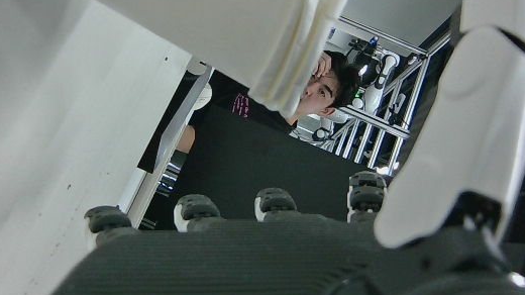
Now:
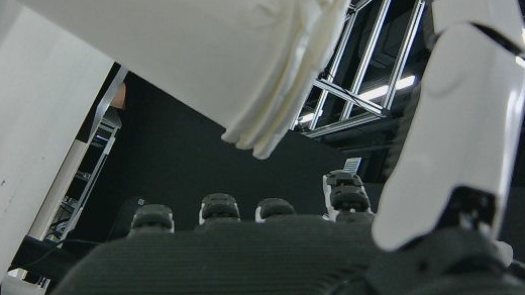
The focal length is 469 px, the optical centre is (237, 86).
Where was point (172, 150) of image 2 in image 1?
[234, 182]
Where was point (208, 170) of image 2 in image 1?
hidden
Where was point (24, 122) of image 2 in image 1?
[88, 127]
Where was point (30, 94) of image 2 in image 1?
[94, 100]
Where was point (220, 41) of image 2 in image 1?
out of view
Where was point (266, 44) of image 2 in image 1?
out of view
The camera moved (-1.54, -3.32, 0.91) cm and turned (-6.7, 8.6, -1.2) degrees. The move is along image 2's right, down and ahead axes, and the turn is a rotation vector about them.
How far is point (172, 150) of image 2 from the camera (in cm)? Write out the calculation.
Match in image 1: (234, 182)
Lens distortion: small
Without the rotation = (234, 182) rotated by (6.7, -8.6, 1.2) degrees = (162, 126)
Disparity in y = 126 - 150 = -24 px
Pixels from centre = 126 - 86 = 40 px
Depth = (focal length · move down - pixels from centre · move ahead) / disparity = (469 · (-3.32) - 40 · 0.91) / (-24) = (-1557.08 - 36.4) / (-24) = -1593.48 / (-24) = 66.4 cm
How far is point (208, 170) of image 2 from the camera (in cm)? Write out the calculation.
Match in image 1: hidden, so can't triangulate
Depth by eye ≈ 66.5 cm
